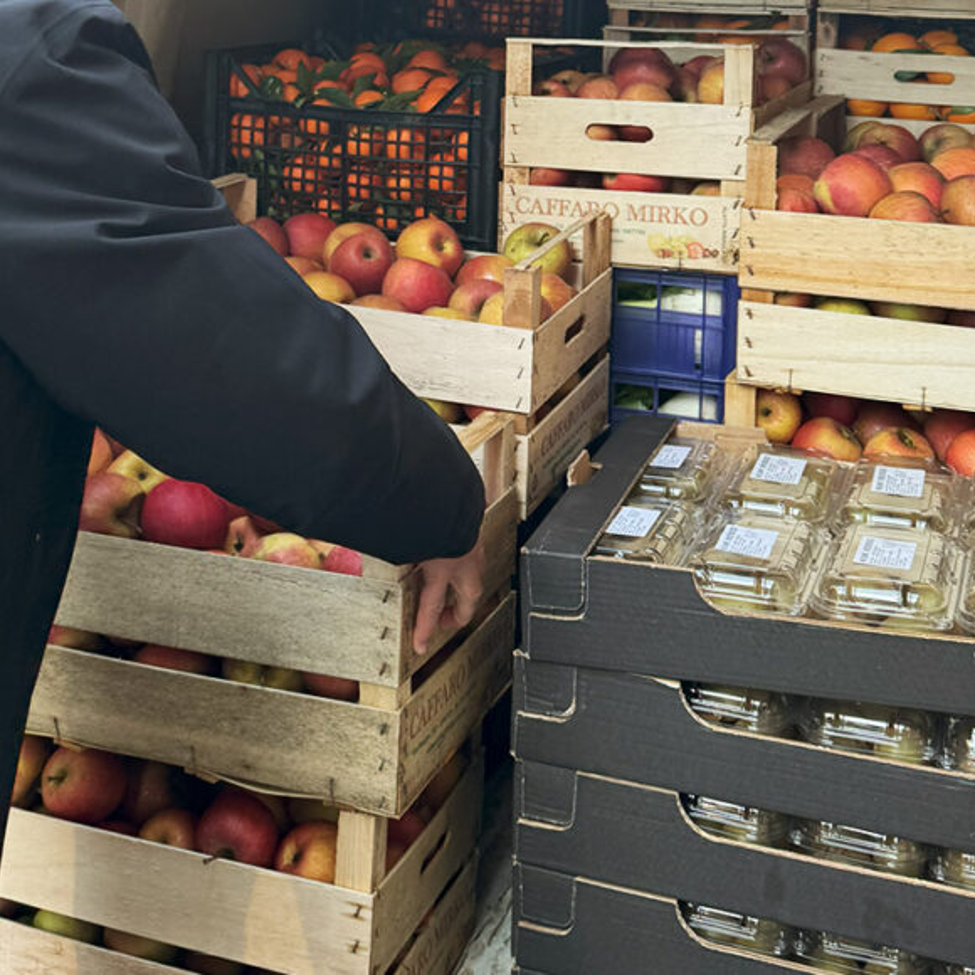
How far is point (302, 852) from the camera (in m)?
2.250
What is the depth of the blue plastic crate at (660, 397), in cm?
295.9
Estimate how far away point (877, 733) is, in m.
1.947
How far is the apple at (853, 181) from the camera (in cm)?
272.9
